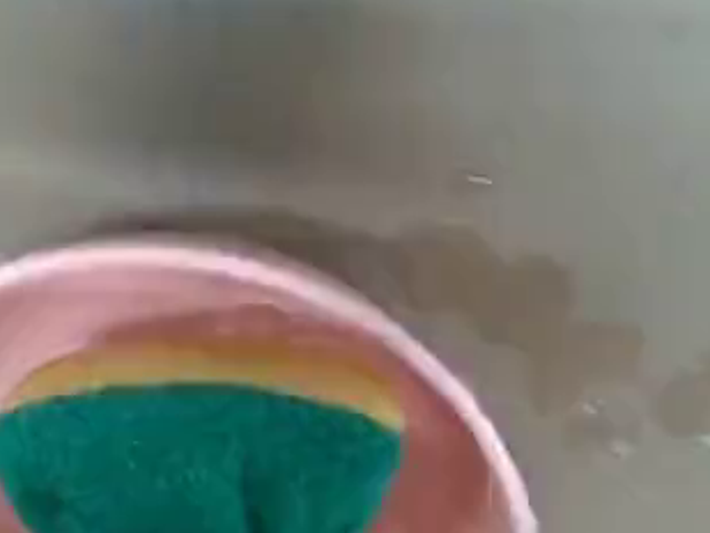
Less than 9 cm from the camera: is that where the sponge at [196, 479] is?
No
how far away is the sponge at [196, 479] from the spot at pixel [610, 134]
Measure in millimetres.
110 mm
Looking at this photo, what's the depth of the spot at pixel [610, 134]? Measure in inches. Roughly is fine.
7 in
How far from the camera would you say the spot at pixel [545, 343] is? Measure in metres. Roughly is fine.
0.20 m
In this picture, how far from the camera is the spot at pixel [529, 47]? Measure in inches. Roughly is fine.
7 in
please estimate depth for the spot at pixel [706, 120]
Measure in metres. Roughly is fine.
0.19 m
